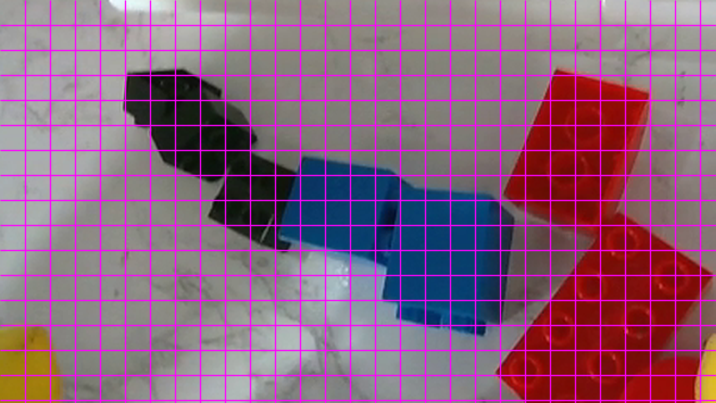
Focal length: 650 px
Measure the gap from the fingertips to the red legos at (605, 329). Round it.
It's 0.12 metres.
